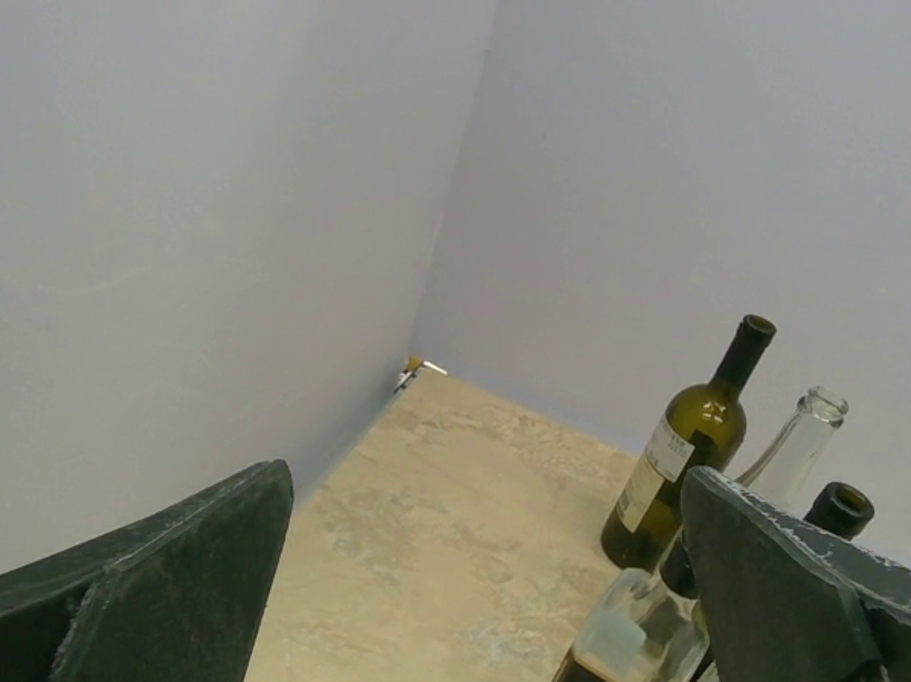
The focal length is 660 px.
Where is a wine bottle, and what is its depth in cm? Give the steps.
Location: (701, 427)
Opposite edges: (658, 423), (727, 462)
Apparent size = √((727 - 658)² + (462 - 423)²) = 79 px
Physical size ≈ 7.0 cm
Distance = focal length · physical size / apparent size = 660 · 7.0 / 79 = 58.5 cm
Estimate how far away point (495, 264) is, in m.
0.804
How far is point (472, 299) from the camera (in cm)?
83.4
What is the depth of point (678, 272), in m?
0.741
